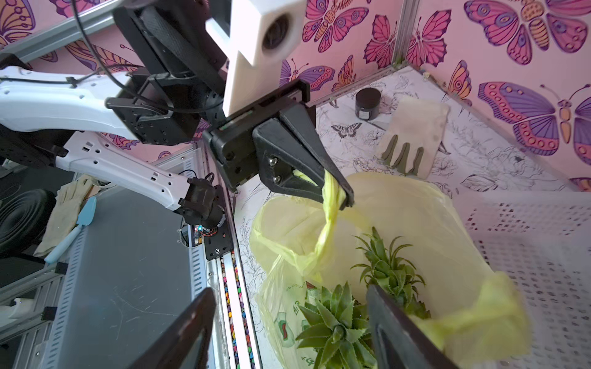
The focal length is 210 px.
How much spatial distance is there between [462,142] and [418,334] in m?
0.629

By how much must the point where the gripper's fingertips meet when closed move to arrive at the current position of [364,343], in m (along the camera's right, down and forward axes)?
(0.079, 0.111, 0.126)

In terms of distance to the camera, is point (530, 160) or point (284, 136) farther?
point (530, 160)

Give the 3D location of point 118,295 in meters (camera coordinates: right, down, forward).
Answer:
(-0.439, 0.272, 0.531)

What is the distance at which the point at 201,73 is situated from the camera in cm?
17.8

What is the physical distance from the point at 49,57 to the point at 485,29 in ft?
3.313

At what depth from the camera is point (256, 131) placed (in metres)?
0.146

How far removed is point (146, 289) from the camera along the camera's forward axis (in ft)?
1.714

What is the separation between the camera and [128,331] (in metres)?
0.480

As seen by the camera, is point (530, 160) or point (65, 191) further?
point (65, 191)

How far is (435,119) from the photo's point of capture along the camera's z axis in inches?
22.37

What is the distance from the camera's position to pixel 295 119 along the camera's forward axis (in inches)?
6.03

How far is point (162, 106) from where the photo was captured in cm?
21.5

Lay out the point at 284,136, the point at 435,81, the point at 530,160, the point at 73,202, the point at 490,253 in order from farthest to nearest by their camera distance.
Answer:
the point at 73,202 → the point at 435,81 → the point at 530,160 → the point at 490,253 → the point at 284,136

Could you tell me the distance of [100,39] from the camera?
18.50 inches

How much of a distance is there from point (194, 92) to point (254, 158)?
0.109 m

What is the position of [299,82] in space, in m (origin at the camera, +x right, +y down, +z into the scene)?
(0.008, -0.081, 0.184)

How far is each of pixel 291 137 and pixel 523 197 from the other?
574 millimetres

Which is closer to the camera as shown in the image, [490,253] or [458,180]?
[490,253]

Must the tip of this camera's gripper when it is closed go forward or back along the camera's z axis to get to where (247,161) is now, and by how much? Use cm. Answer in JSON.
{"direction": "forward", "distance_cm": 7.7}

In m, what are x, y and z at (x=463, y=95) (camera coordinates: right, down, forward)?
(0.507, -0.233, 0.607)

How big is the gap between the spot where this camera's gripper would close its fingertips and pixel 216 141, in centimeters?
10.4

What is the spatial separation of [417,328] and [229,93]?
0.488ft

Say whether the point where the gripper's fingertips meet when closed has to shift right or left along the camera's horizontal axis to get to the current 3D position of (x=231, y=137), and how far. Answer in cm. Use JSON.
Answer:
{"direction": "left", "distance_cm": 4.2}

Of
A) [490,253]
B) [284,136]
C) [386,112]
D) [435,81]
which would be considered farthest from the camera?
[435,81]

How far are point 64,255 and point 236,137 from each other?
0.853m

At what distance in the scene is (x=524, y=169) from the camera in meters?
0.462
